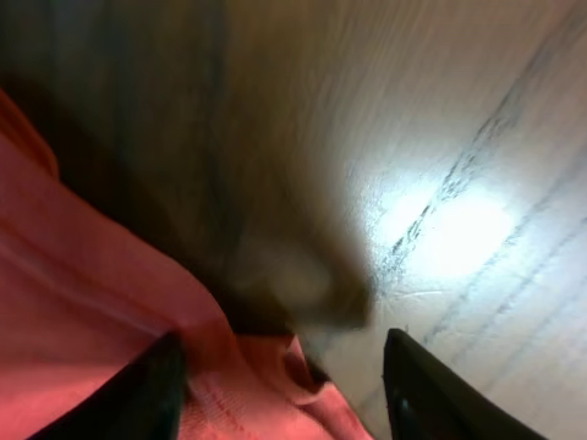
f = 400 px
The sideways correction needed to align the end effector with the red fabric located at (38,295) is 50 mm to the left.
